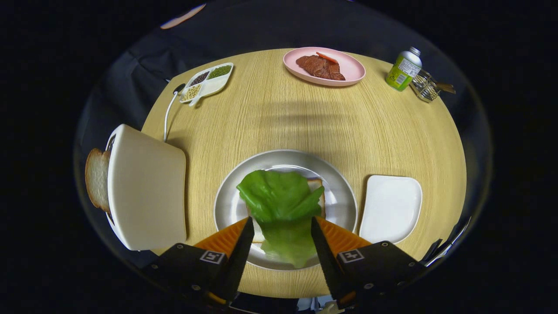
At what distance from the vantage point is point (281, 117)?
25.1 centimetres

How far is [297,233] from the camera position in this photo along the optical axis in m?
0.142

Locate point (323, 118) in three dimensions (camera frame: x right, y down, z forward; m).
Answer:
(0.073, -0.093, 0.243)

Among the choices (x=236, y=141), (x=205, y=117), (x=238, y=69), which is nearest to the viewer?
(x=236, y=141)

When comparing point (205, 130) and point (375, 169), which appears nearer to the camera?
point (375, 169)

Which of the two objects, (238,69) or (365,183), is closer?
(365,183)

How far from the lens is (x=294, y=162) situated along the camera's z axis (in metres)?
0.208

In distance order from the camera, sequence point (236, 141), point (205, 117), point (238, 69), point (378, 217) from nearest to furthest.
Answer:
point (378, 217)
point (236, 141)
point (205, 117)
point (238, 69)

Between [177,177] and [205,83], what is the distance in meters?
0.290

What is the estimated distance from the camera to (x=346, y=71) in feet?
0.886

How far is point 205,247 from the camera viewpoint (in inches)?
3.08

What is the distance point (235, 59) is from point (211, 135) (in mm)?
350

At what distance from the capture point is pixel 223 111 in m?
0.270

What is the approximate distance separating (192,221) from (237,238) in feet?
0.619

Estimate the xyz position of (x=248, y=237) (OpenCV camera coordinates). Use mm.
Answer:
(-34, 84, 119)

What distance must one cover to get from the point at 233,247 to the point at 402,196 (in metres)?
0.270

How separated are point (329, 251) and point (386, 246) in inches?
1.65

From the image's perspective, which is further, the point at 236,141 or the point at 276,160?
the point at 236,141

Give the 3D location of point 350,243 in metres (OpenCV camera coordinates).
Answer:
(0.051, 0.070, 0.083)

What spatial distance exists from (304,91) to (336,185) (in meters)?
0.225

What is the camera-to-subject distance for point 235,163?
9.28 inches

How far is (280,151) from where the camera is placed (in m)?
0.201

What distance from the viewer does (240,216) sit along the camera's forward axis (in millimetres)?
202
